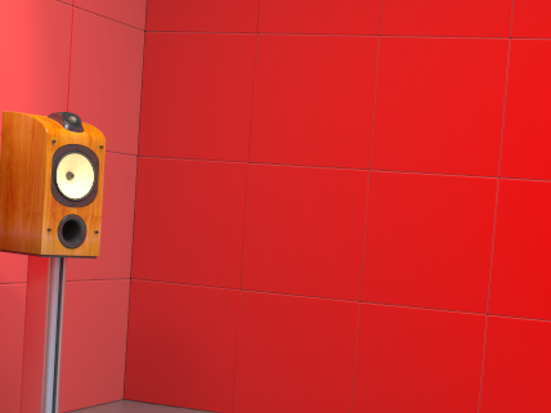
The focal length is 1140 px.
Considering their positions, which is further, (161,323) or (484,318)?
(161,323)

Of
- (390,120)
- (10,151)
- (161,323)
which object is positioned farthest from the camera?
(161,323)

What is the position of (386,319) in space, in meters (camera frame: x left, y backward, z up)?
(-0.42, -4.27, -0.43)

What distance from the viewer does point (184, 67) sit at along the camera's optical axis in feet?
15.3

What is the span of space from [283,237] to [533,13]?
1.25 metres

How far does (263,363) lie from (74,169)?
4.58 ft

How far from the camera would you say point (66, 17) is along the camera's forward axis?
167 inches

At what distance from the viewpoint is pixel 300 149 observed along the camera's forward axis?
14.5ft

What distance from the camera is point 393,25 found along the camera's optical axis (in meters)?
4.30

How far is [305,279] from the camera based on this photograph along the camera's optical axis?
4.41 meters

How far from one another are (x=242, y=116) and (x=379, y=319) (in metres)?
0.97

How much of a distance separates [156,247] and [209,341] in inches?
17.5

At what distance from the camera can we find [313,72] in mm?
4426

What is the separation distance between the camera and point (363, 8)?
14.3 ft

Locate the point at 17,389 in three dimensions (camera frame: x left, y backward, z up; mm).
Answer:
(909, -4077, -648)

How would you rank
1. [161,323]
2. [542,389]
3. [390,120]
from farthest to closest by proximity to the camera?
[161,323] → [390,120] → [542,389]

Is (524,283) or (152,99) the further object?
(152,99)

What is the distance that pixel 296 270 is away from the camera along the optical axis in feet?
14.5

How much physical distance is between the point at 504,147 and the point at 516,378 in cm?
84

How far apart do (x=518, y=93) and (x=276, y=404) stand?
4.95ft

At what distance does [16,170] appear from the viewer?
3.40 metres

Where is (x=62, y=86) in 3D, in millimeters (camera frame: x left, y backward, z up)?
(761, -4244, 425)

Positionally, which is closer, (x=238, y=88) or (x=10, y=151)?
(x=10, y=151)
